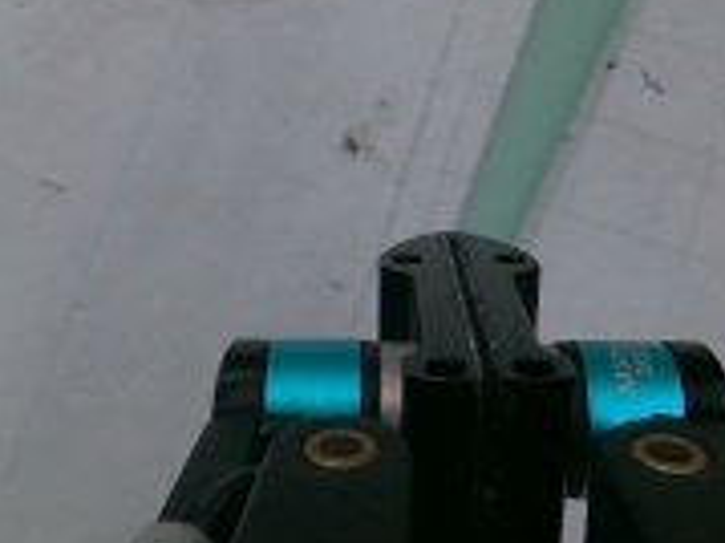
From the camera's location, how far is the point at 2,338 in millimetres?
161

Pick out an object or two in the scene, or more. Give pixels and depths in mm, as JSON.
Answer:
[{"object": "handle", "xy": [581, 26], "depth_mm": 164}]

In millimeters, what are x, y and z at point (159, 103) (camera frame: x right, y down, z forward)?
(-39, -32, 168)

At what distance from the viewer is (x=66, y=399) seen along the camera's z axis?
16.0 cm

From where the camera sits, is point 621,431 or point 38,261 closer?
point 621,431

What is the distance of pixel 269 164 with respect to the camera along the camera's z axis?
6.57 inches

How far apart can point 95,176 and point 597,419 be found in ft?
0.389

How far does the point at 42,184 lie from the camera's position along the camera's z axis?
0.166m

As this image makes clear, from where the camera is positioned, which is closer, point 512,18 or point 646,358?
point 646,358

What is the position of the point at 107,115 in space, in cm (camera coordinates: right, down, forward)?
(-4.9, -3.0, 16.8)

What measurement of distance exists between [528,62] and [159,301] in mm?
82

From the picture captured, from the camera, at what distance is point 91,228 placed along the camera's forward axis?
165 millimetres

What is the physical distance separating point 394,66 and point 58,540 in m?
0.107

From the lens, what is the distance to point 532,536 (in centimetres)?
7.6

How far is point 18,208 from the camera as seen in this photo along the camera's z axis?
0.542ft

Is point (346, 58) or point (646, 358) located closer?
point (646, 358)

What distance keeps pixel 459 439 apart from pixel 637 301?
9.9cm

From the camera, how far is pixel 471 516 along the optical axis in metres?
0.076
